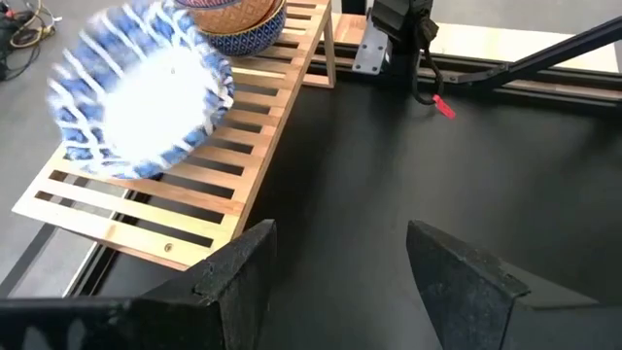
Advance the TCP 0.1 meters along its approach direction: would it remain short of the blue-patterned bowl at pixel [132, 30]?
yes
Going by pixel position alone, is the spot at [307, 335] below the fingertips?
yes
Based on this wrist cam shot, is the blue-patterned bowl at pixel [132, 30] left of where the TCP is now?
yes
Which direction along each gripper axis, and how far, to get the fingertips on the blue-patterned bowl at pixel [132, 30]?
left by 0.198 meters, then up by 0.089 meters, then forward by 0.257 meters
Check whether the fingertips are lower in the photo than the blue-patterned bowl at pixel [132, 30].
yes
